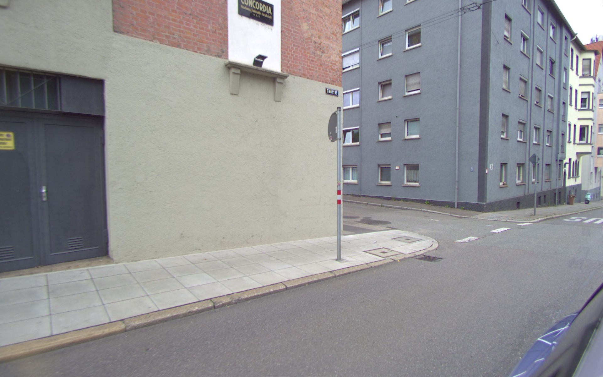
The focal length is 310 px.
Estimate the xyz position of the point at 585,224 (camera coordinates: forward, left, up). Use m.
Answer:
(13.14, -12.16, -1.60)

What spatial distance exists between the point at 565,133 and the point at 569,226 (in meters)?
19.3

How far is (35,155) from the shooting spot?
4.70m

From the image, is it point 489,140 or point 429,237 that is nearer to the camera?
point 429,237

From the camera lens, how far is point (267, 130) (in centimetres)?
710

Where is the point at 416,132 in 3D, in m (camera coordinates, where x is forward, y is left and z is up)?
(18.99, -7.27, 3.06)

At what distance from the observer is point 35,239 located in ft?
15.4

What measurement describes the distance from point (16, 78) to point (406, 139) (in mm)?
18306

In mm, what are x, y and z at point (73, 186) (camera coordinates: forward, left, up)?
(4987, 3579, -17)

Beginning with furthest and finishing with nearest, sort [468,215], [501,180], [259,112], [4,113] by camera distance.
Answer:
[501,180] > [468,215] > [259,112] > [4,113]

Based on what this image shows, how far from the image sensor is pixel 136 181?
5.39m

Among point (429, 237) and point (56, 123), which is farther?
point (429, 237)

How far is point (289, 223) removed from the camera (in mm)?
7583

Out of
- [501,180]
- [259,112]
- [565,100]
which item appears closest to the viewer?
[259,112]

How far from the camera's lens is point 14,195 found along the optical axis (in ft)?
15.0

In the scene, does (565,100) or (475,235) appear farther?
(565,100)

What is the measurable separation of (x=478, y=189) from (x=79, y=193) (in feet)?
56.2

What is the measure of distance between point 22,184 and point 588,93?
44.3m

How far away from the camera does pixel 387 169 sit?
20697 mm

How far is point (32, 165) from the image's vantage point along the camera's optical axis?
15.3ft

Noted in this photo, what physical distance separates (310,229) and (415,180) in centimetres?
1389

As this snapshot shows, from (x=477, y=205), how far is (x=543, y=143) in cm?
1136

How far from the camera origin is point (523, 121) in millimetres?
19943
